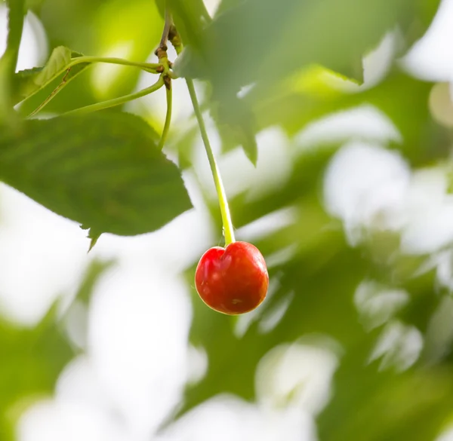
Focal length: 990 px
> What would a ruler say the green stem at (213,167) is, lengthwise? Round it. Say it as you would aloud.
five centimetres
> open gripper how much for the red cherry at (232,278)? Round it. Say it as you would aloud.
two centimetres
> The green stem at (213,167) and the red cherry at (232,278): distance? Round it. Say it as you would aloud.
three centimetres
